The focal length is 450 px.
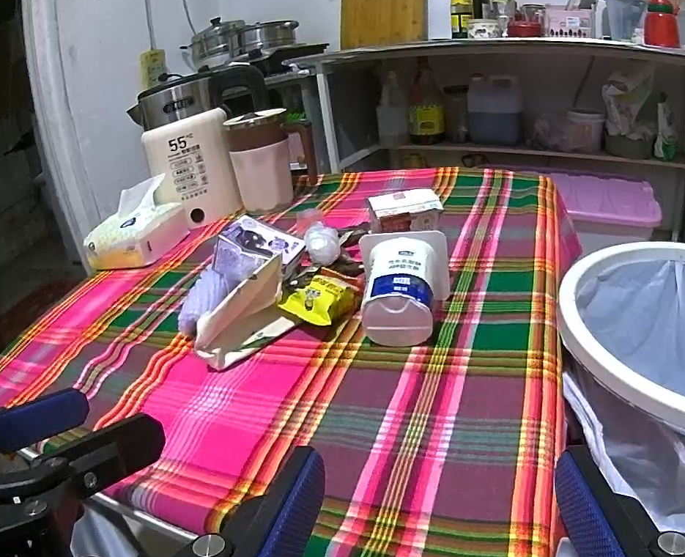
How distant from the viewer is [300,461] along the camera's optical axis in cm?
10.6

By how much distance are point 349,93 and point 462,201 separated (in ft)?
2.99

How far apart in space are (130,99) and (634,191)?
1597 mm

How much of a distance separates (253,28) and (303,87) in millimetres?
366

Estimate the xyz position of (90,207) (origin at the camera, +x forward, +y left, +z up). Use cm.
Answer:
(135.4, 86.5, 26.3)

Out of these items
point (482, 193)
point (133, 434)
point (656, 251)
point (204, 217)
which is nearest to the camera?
point (133, 434)

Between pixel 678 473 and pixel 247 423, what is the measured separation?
0.857 feet

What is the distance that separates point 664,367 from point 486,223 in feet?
0.77

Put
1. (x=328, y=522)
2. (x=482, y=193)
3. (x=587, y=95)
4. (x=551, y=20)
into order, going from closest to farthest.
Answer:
1. (x=328, y=522)
2. (x=482, y=193)
3. (x=551, y=20)
4. (x=587, y=95)

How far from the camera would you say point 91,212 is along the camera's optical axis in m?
1.36

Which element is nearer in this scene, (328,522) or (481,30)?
(328,522)

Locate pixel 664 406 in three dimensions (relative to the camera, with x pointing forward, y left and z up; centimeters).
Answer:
(18.8, -16.9, -6.5)

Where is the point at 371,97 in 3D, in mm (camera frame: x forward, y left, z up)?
(1430, -72, 608)

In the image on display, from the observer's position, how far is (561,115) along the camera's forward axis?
1.14 m

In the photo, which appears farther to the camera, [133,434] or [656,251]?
[656,251]

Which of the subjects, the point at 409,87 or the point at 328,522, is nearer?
the point at 328,522

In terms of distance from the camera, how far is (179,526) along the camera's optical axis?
0.652 feet

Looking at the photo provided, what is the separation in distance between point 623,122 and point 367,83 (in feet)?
2.62

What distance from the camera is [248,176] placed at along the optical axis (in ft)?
1.95

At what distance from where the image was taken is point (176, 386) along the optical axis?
1.001ft

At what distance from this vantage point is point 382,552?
0.17 m

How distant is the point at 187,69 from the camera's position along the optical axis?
5.169ft

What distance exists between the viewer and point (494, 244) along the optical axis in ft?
1.33
